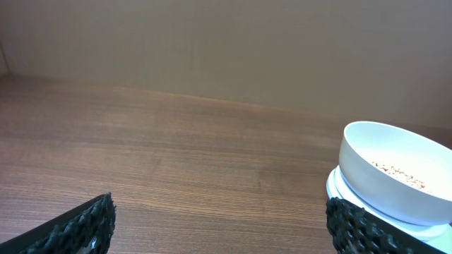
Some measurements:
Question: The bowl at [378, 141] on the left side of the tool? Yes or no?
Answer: no

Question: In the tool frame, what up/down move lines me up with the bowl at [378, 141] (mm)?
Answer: 112mm down

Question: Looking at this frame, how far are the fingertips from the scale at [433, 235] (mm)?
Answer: 320mm

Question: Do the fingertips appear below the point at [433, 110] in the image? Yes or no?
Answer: yes

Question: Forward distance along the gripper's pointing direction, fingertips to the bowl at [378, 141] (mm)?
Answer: 254mm

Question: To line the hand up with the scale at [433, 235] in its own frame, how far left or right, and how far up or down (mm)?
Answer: 249mm right, 163mm down

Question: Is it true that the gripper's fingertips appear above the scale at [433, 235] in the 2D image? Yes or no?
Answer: yes

